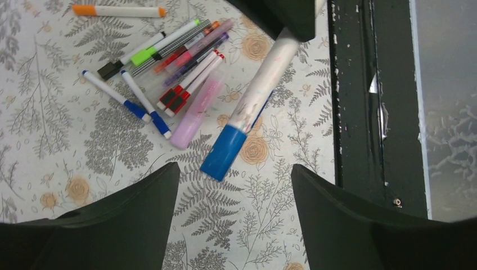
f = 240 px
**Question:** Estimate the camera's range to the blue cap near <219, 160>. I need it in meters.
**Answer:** 0.132m

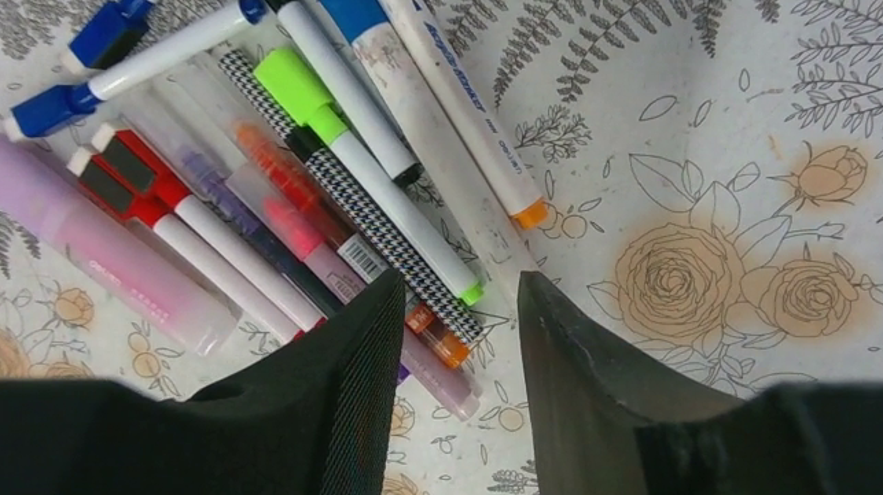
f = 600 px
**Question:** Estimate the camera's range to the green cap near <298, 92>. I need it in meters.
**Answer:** 0.195m

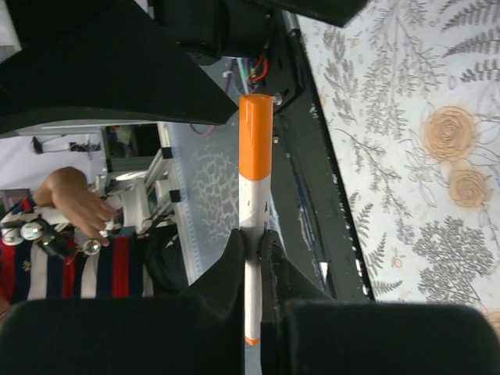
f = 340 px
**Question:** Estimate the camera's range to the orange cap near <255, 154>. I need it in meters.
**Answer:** 0.124m

